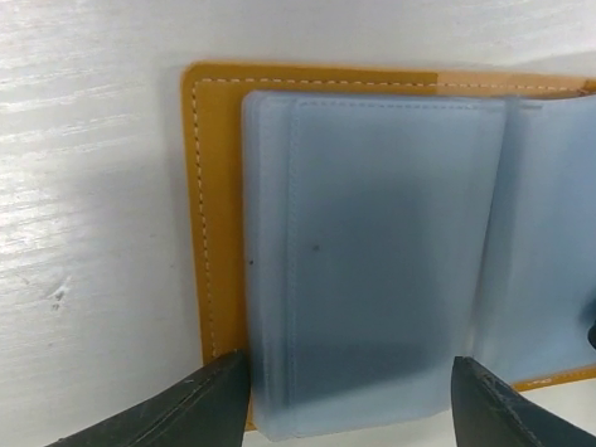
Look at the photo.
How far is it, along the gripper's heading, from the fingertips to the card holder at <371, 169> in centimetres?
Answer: ~2.5 centimetres
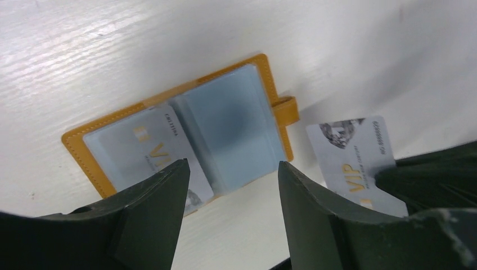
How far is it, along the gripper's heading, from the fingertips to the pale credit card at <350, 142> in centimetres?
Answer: ~2.4 centimetres
